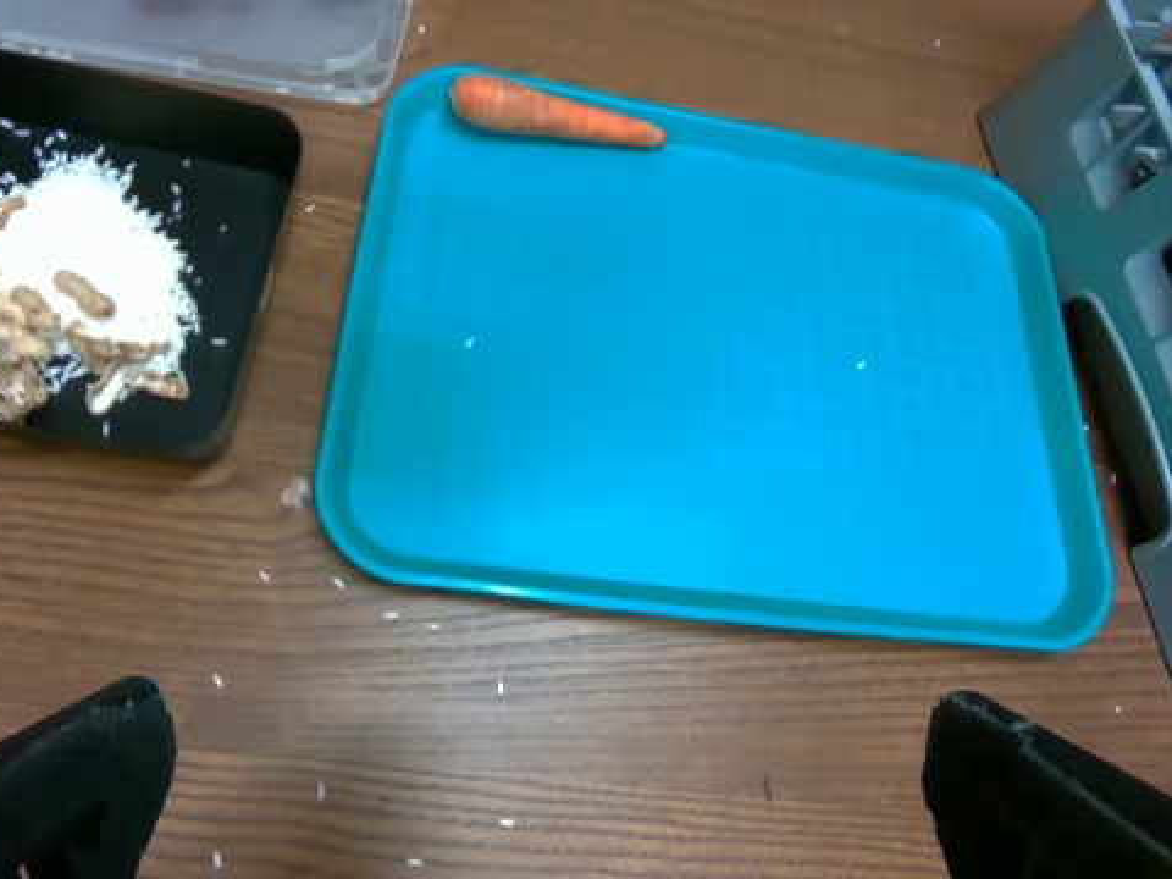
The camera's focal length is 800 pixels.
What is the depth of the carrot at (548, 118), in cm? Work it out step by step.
Real span ≈ 12.1 cm
Edge pixels: (452, 91), (651, 148)
Apparent span = √((651 − 452)² + (148 − 91)²) = 207 px
Distance = focal length × real span / apparent span = 800 × 12.1 / 207 = 46.8 cm
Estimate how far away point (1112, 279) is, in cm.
46.0
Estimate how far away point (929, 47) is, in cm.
56.9
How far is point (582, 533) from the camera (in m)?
0.385
